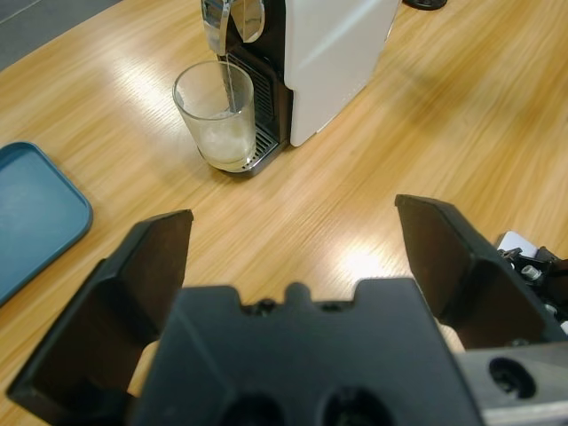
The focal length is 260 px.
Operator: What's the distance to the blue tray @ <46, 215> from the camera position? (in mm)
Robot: around 299 mm
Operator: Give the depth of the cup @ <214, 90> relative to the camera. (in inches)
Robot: around 11.2 in
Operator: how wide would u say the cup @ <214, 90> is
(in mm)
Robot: around 65 mm
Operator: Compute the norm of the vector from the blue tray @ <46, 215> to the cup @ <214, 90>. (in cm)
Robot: around 23.9 cm
